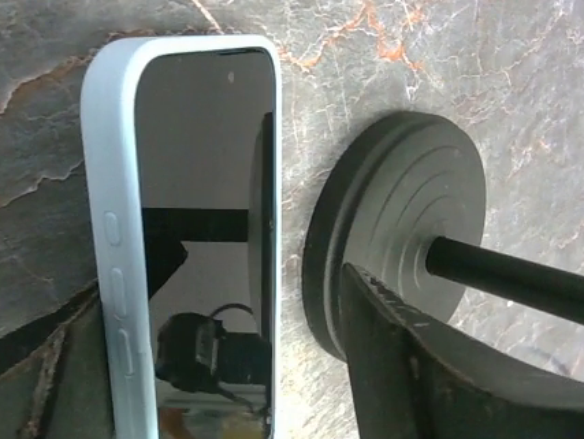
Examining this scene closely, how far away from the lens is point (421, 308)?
0.767ft

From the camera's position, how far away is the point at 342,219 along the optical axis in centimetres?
19.4

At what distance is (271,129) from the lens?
0.509ft

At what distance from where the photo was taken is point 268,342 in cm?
17.7

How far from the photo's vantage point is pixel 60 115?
0.12m

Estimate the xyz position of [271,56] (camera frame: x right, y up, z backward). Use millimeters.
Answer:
(-6, 45, -147)

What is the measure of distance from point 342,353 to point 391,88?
10.7cm

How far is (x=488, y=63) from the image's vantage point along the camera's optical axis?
0.27 metres

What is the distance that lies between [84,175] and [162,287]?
3.7 cm

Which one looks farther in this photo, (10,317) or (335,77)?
(335,77)

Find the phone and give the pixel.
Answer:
[193,293]

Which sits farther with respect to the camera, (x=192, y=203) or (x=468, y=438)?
(x=192, y=203)

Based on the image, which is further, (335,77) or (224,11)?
(335,77)

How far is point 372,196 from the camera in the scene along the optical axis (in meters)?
0.20

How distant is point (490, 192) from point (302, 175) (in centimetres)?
15.1

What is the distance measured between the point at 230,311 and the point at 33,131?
7.2 cm

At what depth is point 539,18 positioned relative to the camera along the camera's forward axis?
29.1cm

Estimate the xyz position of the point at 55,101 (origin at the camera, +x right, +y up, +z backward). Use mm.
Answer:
(-56, 28, -123)
